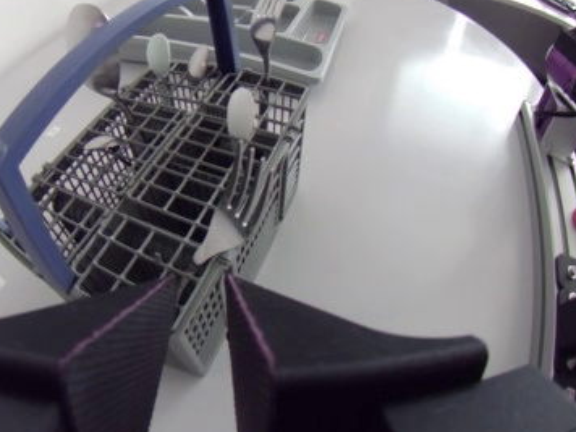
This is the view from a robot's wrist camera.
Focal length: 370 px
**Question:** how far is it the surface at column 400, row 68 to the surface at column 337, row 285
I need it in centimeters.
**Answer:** ~39.0 cm

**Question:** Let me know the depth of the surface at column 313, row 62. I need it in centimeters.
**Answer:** ~50.1 cm

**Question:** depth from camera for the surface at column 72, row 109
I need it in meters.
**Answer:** ~0.442 m

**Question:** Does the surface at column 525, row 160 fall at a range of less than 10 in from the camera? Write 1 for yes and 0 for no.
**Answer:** 0

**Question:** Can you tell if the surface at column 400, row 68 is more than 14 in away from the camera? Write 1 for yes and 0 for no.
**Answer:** 1

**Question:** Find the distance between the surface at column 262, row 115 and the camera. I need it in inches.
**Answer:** ~10.1 in

